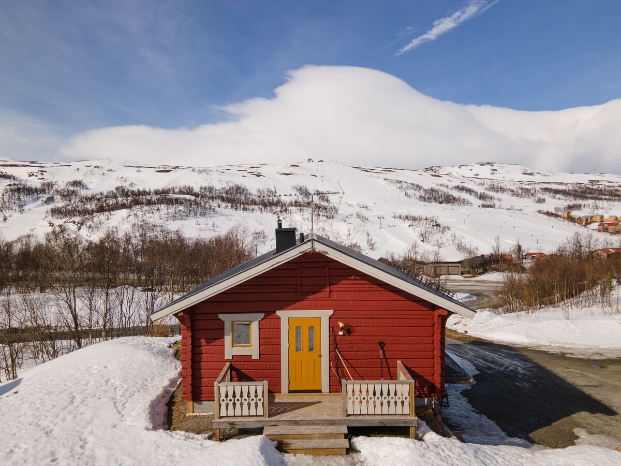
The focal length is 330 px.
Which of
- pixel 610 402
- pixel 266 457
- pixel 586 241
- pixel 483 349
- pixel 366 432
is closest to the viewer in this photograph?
pixel 266 457

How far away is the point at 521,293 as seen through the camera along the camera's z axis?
30.9 meters

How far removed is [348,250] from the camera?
13.7 m

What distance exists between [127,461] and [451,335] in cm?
2226

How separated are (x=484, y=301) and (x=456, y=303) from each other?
3300 cm

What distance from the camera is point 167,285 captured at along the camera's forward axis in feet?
155

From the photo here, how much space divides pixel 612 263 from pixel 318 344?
4289 centimetres

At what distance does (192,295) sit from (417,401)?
7.61m

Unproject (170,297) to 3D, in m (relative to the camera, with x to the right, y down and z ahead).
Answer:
(-15.66, 7.27, 36.97)

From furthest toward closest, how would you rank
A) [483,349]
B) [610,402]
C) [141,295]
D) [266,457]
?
[141,295], [483,349], [610,402], [266,457]

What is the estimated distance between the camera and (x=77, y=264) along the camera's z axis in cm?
2650

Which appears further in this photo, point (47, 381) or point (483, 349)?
point (483, 349)

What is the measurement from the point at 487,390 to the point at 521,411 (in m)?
1.98

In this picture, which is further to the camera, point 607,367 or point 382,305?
point 607,367

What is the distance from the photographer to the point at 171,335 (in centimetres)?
2398

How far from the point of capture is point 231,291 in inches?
408

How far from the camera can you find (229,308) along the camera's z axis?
10312 mm

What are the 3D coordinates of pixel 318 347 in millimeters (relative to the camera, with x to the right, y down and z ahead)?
(237, 3607, 10445)

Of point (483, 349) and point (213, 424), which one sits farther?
point (483, 349)

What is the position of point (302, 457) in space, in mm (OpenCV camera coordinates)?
(-201, 5623, 8281)

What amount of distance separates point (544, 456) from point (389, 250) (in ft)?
212

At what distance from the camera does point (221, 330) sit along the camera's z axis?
33.8ft

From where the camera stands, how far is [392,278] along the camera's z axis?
383 inches
